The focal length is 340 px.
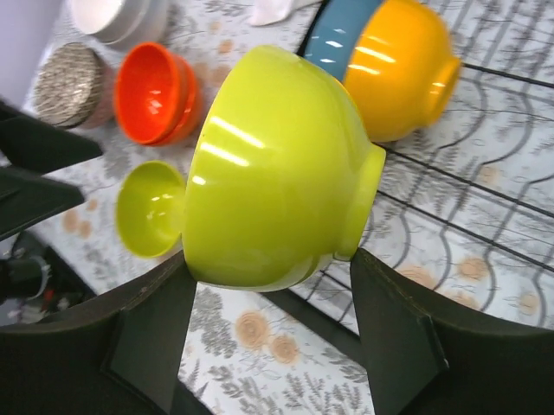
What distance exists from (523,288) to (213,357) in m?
0.314

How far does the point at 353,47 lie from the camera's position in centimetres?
23.0

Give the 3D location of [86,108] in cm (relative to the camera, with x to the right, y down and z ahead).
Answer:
(-24.8, -13.4, 43.7)

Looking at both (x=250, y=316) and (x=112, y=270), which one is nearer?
(x=250, y=316)

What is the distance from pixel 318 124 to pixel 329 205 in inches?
1.06

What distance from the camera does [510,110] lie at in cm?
28.5

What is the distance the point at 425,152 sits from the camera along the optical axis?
1.021ft

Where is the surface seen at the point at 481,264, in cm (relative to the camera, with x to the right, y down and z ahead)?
(17.1, 4.5, 28.2)

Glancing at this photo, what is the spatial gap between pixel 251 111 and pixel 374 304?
7.3cm

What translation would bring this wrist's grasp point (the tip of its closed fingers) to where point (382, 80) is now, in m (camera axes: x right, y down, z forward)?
(0.071, -0.106, 0.075)

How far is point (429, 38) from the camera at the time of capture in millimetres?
224

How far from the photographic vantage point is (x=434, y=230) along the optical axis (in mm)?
301

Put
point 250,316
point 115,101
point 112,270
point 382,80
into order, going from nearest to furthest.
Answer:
1. point 382,80
2. point 250,316
3. point 115,101
4. point 112,270

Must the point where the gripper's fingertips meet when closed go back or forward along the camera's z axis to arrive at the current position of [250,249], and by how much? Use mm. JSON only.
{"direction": "back", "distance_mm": 36}

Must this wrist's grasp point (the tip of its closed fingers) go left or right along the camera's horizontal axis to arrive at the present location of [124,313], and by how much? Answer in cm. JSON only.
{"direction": "left", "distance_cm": 3.3}

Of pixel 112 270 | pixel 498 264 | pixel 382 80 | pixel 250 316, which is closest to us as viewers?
pixel 382 80

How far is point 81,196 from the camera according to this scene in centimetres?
22.1

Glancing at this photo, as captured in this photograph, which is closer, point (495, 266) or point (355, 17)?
point (355, 17)

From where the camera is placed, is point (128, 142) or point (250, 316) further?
point (128, 142)

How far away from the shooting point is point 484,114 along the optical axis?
293 millimetres

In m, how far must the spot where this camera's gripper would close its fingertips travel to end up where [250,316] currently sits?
0.245

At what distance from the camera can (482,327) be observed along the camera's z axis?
0.063m

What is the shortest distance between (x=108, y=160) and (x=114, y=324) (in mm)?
495

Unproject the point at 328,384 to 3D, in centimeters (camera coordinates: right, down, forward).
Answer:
(5.0, 16.8, 32.8)

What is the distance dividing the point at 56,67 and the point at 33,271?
0.303 meters

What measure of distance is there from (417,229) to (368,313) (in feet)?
0.709

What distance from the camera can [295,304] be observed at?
12.14 inches
